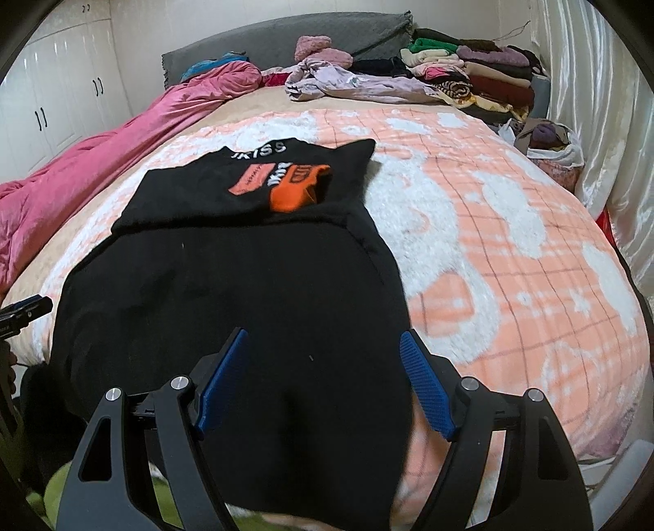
What is the depth separation between the point at x=463, y=405 and the point at x=358, y=388, the farther of the two? A rough figure will do.
Answer:
Approx. 8 cm
Please compare the point at x=315, y=479 and the blanket seen at x=511, y=253 and say which is nearer to the camera. Write none for anything that's not in the picture.
Answer:
The point at x=315, y=479
